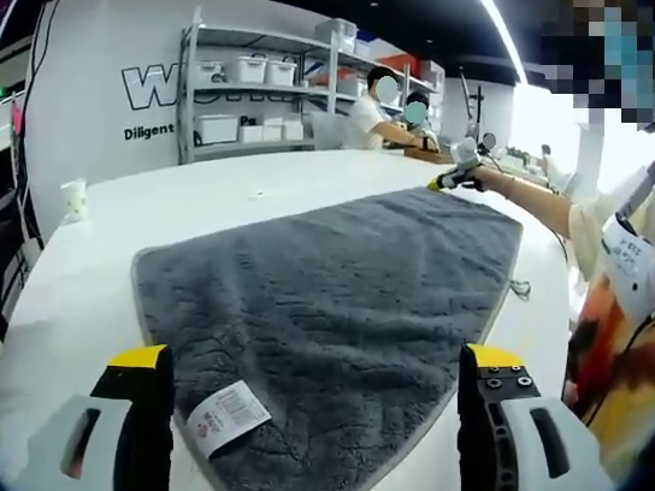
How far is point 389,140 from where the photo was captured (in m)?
1.56

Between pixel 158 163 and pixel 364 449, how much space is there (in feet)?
9.18

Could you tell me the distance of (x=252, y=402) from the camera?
0.13m

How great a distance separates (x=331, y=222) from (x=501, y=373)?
1.097 ft

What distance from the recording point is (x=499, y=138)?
4524 mm

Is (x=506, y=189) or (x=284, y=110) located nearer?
(x=506, y=189)

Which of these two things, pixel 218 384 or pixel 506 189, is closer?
pixel 218 384

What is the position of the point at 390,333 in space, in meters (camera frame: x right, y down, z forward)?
(0.052, 0.072, 0.195)

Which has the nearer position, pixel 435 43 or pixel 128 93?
pixel 128 93

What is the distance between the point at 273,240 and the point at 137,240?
21.6 cm

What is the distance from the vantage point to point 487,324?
20.8 centimetres

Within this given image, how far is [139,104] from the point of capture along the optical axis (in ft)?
5.50

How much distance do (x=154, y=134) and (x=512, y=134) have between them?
6489 mm

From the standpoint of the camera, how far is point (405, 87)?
10.747 ft

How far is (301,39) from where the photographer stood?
6.369ft

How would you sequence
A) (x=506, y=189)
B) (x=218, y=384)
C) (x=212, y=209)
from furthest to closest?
(x=506, y=189) → (x=212, y=209) → (x=218, y=384)

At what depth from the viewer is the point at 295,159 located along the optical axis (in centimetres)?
100.1

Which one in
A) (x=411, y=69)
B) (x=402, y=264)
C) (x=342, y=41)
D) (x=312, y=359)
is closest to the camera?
(x=312, y=359)

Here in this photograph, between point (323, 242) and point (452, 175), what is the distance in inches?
18.80

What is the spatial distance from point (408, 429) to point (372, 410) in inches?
1.05

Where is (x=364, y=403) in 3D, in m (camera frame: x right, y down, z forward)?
(0.024, 0.100, 0.138)

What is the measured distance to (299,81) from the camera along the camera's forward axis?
2.74 m

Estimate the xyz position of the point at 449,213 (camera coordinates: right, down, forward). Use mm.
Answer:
(253, -64, 482)
